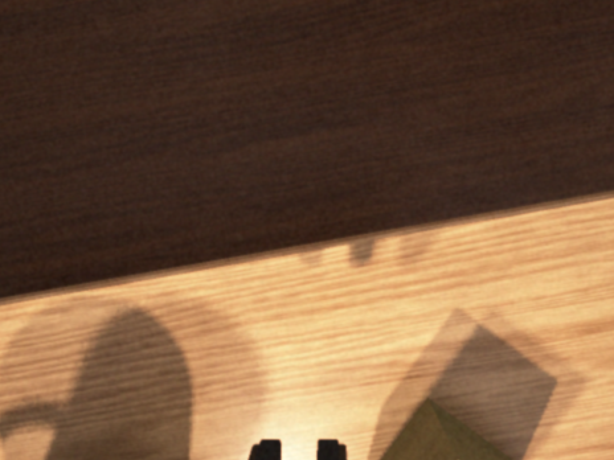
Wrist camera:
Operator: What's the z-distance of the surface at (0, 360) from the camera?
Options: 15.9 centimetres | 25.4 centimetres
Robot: 25.4 centimetres
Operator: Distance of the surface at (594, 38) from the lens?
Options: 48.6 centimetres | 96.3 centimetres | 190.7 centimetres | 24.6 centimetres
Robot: 96.3 centimetres
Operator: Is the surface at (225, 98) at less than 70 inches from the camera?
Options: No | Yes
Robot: Yes
